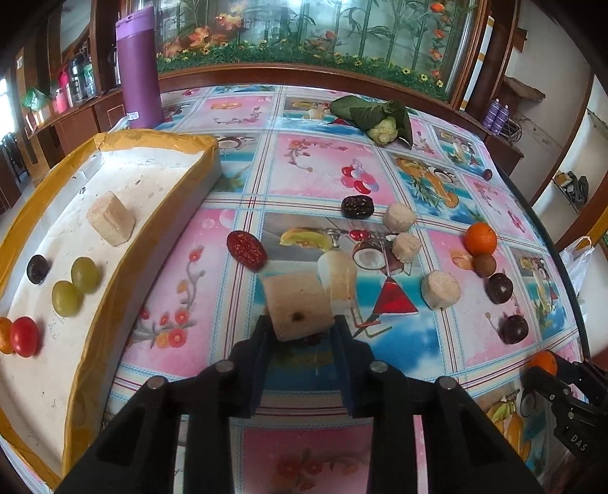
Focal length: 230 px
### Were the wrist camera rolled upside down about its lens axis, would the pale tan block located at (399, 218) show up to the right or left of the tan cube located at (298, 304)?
left

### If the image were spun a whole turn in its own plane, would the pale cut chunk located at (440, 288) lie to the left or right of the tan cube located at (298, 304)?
right

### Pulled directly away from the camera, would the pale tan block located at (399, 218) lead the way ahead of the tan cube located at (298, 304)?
yes

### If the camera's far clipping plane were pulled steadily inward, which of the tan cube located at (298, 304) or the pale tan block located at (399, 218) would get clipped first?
the pale tan block

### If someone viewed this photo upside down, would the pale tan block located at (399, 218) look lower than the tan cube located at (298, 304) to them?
yes

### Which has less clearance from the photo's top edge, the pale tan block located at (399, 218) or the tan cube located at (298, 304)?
the pale tan block

